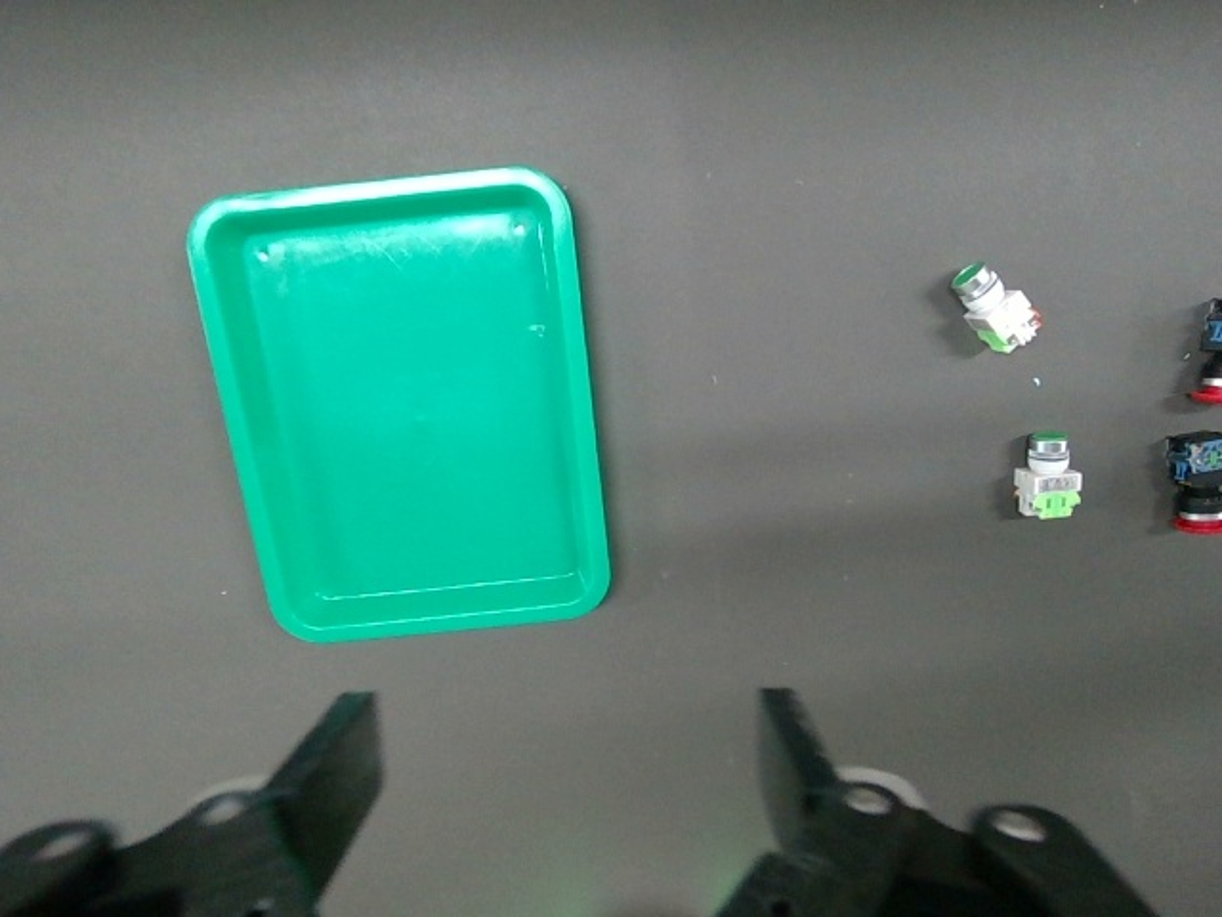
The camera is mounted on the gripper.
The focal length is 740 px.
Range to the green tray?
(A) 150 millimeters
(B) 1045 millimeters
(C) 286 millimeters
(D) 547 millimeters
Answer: (D)
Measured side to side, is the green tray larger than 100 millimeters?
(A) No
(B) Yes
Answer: (B)
